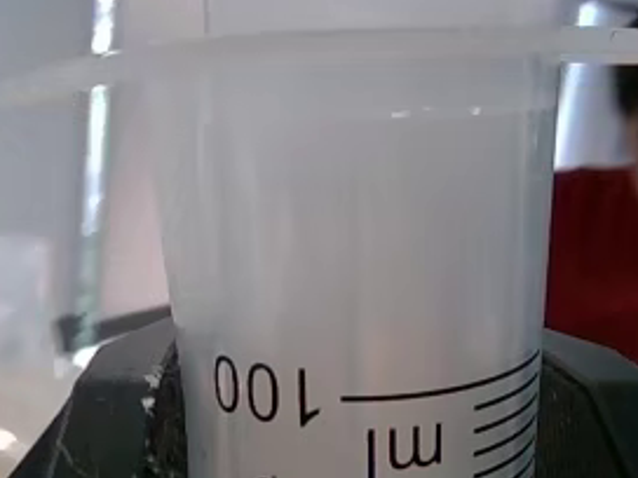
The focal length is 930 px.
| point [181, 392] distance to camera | 8.5 centimetres |
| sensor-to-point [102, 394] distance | 7.6 centimetres |
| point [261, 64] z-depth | 7.3 centimetres |
